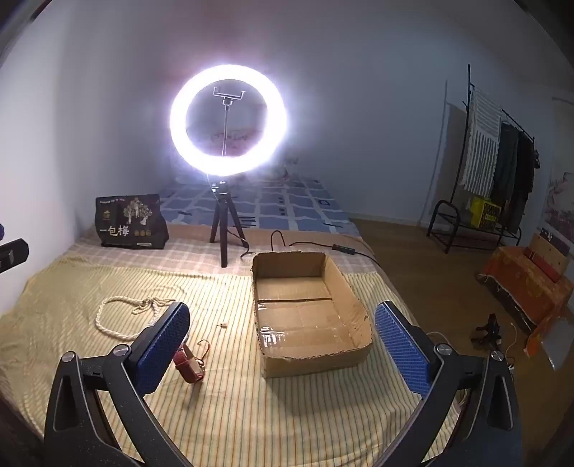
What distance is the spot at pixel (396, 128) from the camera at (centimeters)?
Maybe 154.7 cm.

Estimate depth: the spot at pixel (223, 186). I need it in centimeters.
Estimated at 51.4 cm.

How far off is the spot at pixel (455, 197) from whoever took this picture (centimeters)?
161.3 cm.

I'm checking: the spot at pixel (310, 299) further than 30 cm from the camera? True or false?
true

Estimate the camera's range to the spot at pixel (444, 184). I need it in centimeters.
I'd estimate 174.1 cm.

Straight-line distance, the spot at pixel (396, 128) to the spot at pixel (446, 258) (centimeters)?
That's roughly 115.9 cm.

